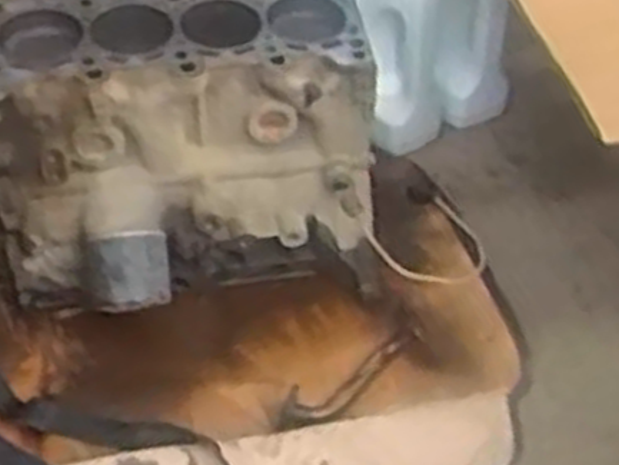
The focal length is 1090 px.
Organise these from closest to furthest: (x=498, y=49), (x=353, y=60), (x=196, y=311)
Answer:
(x=353, y=60)
(x=196, y=311)
(x=498, y=49)

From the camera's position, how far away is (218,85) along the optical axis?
0.94 meters

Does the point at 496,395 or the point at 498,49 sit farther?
the point at 498,49

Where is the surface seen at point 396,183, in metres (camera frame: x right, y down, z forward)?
(0.090, -0.050, 1.127)

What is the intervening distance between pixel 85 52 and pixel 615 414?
0.56 metres

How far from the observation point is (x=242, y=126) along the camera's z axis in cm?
97.2

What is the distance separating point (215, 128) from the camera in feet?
3.21

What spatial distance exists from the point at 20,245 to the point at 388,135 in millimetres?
404

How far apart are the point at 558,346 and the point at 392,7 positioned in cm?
38.0

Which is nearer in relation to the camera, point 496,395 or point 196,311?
point 496,395

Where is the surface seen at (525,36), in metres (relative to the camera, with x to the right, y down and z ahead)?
(0.239, -0.218, 1.194)

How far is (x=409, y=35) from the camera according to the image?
3.650 feet

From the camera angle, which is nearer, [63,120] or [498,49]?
[63,120]

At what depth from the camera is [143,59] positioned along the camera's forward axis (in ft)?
2.98

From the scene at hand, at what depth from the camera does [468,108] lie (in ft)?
3.93

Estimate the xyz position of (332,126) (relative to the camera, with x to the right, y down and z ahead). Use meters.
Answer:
(0.020, -0.094, 0.967)

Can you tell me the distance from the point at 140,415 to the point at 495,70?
0.58 meters

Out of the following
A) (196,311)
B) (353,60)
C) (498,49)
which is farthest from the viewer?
(498,49)

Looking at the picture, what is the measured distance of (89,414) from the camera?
3.002 ft

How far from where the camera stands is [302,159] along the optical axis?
0.99 m

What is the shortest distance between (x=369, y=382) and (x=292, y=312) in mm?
112

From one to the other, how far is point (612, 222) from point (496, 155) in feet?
0.52

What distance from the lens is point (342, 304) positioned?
1.01 meters
